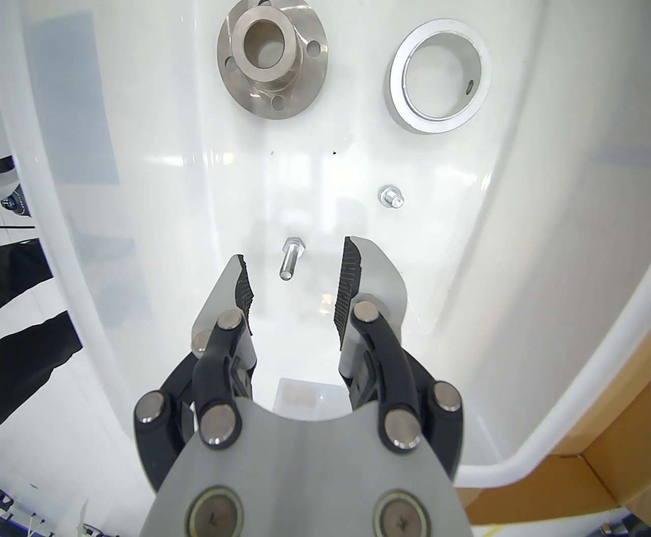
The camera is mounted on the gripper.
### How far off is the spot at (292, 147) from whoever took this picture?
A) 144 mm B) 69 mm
A

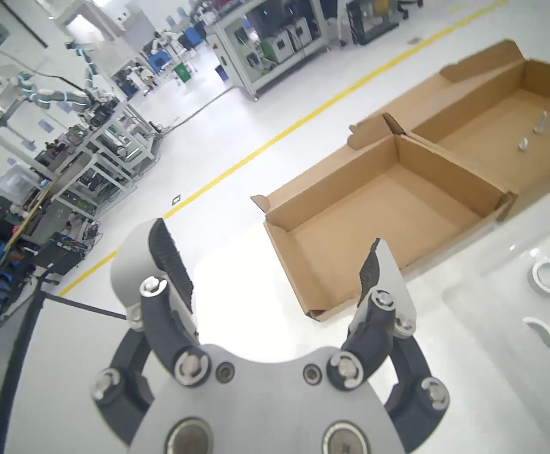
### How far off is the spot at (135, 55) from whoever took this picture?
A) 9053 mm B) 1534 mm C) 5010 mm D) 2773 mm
C

